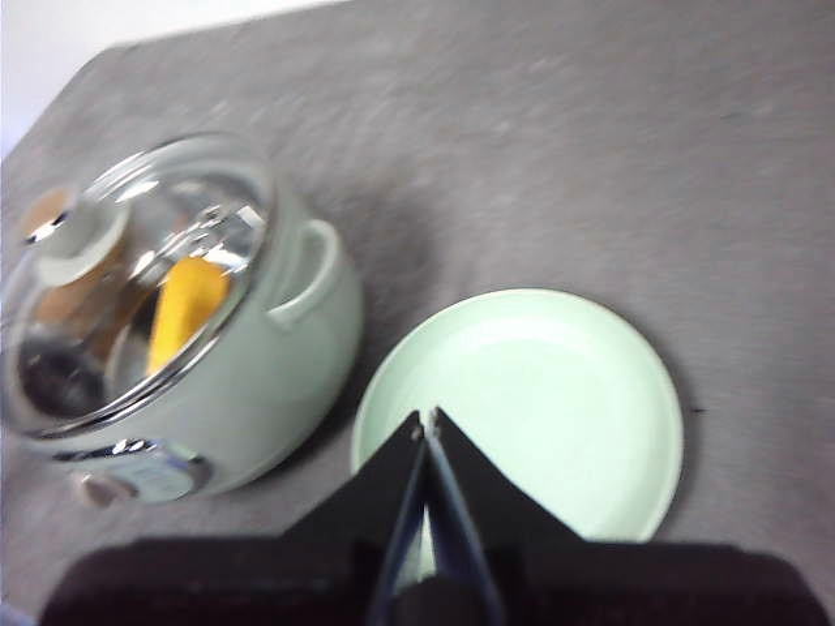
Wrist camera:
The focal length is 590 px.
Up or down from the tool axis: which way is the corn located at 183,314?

down

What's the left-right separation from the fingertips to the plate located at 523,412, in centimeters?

right by 6.3cm

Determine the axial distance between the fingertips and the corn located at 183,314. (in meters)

0.280m

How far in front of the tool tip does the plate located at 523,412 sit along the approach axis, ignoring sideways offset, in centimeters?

21.7cm

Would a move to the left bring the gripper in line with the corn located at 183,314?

yes

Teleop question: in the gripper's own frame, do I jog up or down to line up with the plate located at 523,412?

down

